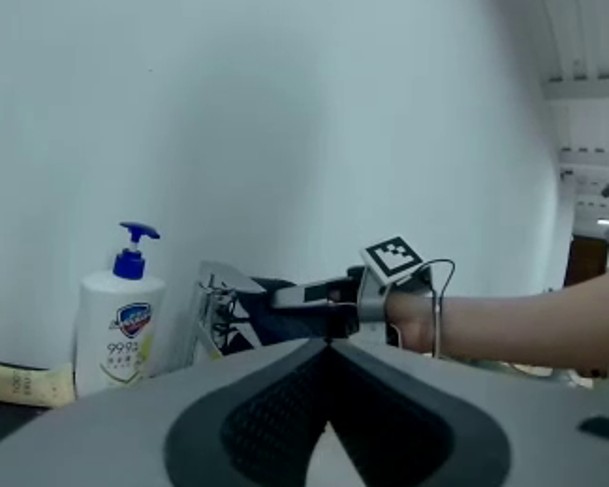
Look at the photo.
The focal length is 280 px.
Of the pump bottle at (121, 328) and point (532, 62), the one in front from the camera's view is the pump bottle at (121, 328).
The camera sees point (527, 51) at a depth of 128.7 centimeters.
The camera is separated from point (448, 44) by 66.0 centimeters.
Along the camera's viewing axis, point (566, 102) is 170.2 centimeters out.
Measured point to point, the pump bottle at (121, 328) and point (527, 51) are 234.8 centimeters apart.
